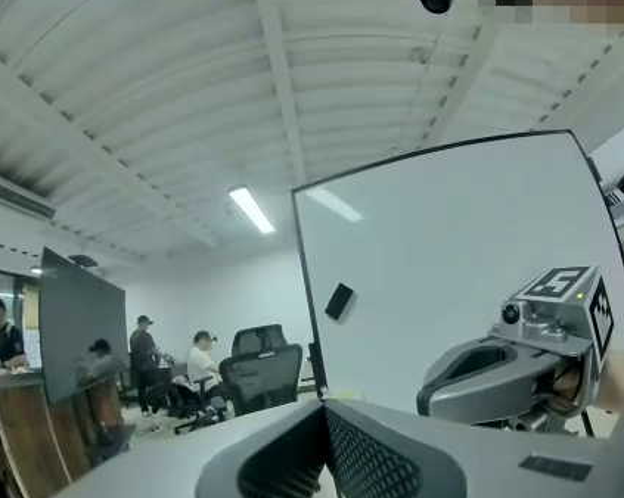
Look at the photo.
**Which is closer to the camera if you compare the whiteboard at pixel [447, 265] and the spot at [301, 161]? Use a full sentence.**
Looking at the whiteboard at pixel [447, 265] and the spot at [301, 161], what sits nearer the lens is the whiteboard at pixel [447, 265].

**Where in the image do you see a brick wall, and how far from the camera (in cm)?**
I can't spot any brick wall.

